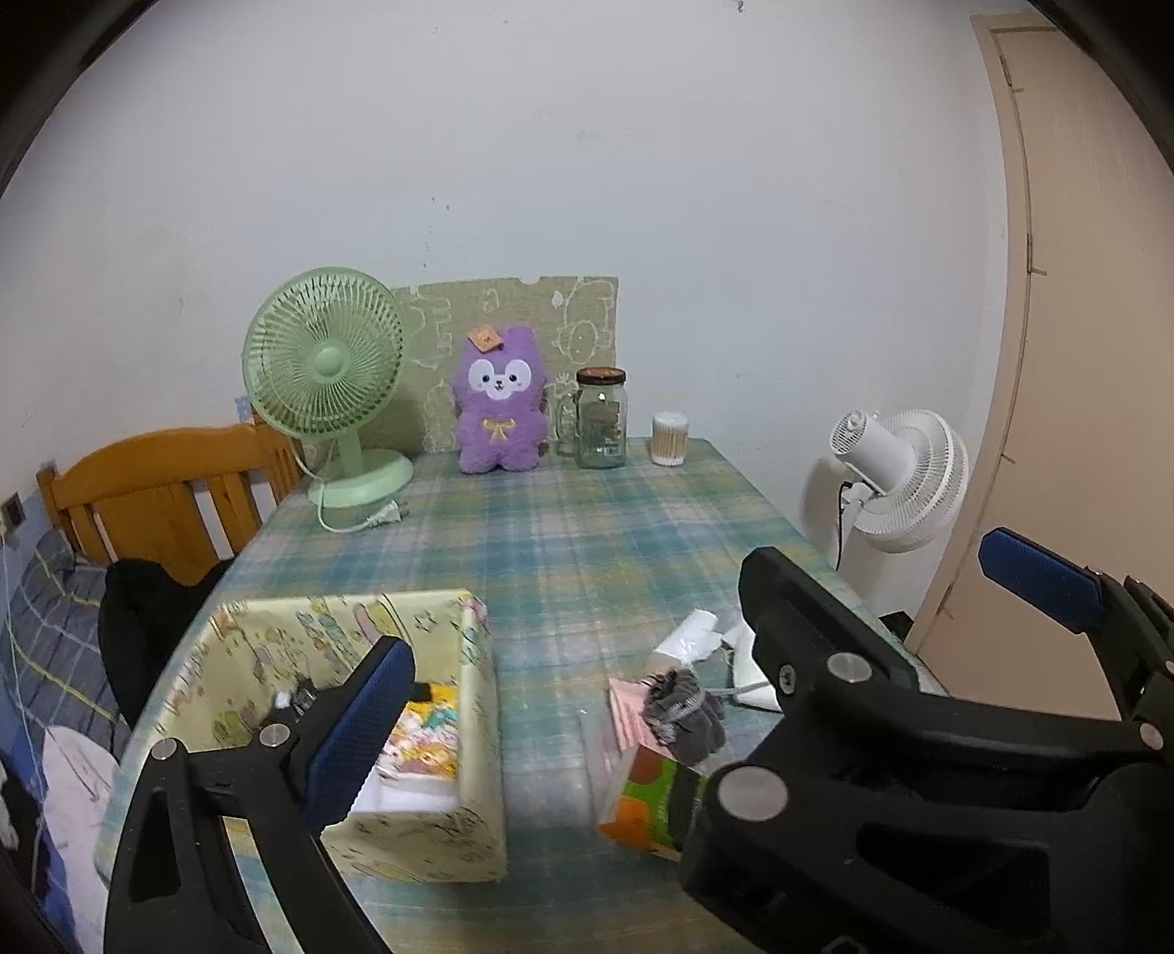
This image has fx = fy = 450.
If the cartoon tissue pack at [425, 727] started tipping sideways toward the green-orange tissue pack at [646, 800], which side of the cartoon tissue pack at [425, 727], right or left as the camera sees it, would need a brace?
Answer: right
In this photo, which edge of the cartoon tissue pack at [425, 727] faces toward the green-orange tissue pack at [646, 800]: left or right?
Answer: right
Suppose the photo is turned upside down. Does the green desk fan at [323, 368] end up nearer the bottom than the cartoon tissue pack at [425, 727]?
Answer: yes
Moving your eyes downward from the top of the picture, which do you hit first: the green-orange tissue pack at [646, 800] or the purple plush?
Answer: the purple plush
Sorting objects by depth in ascending order, with depth measured from the camera, which comes last, the cartoon tissue pack at [425, 727] or the purple plush?
Answer: the purple plush
